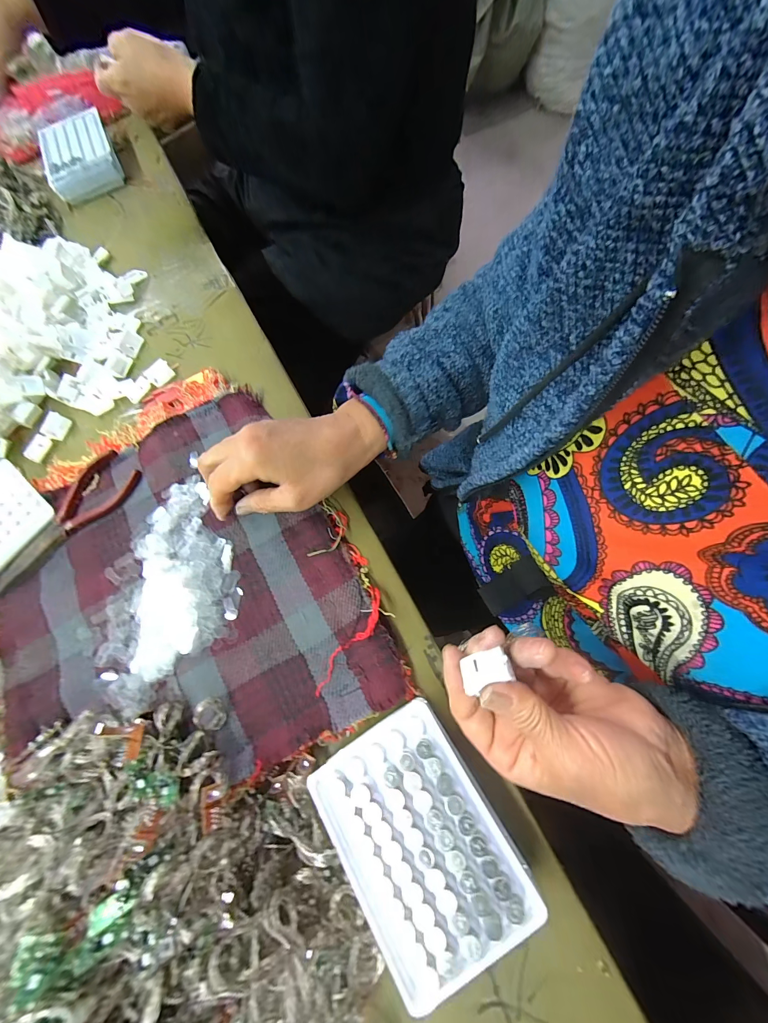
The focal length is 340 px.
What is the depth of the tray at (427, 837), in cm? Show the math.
Edge pixels: (350, 742), (487, 968)
Actual span ≈ 16.7 cm
Apparent span = √((487 - 350)² + (968 - 742)²) = 264 px
Distance = focal length · actual span / apparent span = 340 · 16.7 / 264 = 21.5 cm
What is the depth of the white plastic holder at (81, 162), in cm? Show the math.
Edge pixels: (61, 120), (95, 198)
Actual span ≈ 12.9 cm
Apparent span = √((95 - 61)² + (198 - 120)²) = 85 px
Distance = focal length · actual span / apparent span = 340 · 12.9 / 85 = 51.6 cm
